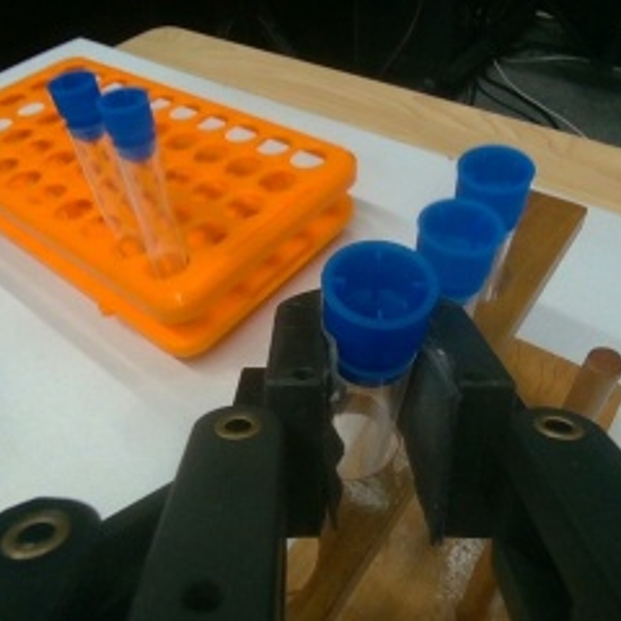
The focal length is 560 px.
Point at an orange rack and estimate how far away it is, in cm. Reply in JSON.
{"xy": [260, 179], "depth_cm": 26.0}
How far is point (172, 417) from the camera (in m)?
0.233
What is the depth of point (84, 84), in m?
0.183
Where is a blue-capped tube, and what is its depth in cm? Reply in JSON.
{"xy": [76, 94], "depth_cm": 18.2}
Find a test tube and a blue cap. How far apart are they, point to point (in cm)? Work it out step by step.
Test tube: pixel (125, 104), depth ≈ 17.2 cm
Blue cap: pixel (381, 291), depth ≈ 7.6 cm
Gap in the image plane ≈ 8.9 cm
Depth gap = 17.2 - 7.6 = 9.6 cm
Total distance = √(gap in the image plane² + depth gap²) = √(8.9² + 9.6²) = 13.1 cm
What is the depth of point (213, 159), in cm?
28.7
